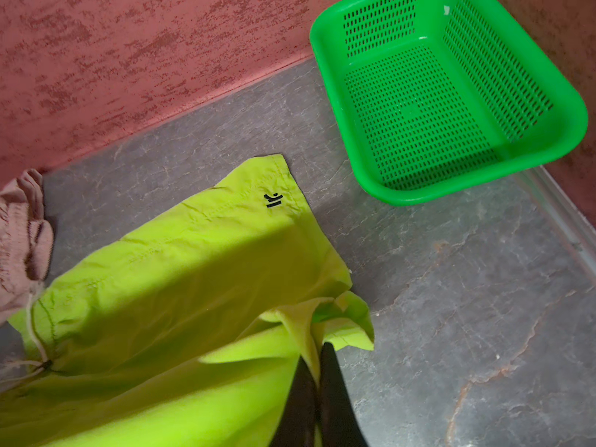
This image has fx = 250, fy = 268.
| depth to the spot at (572,260) | 295 mm |
| lens-to-spot at (46,135) distance | 589 mm |
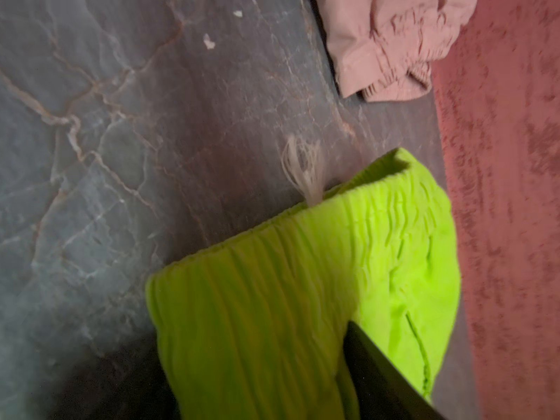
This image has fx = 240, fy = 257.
| depth to the spot at (516,80) | 347 mm |
| lens-to-spot at (359,245) distance | 96 mm |
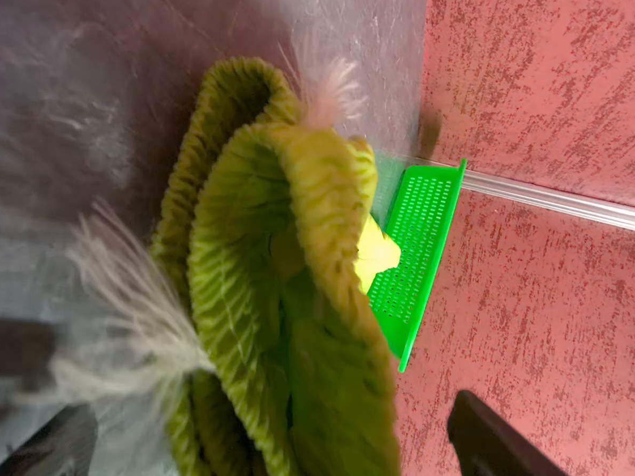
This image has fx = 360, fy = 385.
| depth to the spot at (571,39) | 477 mm |
| lens-to-spot at (89,185) distance | 87 mm |
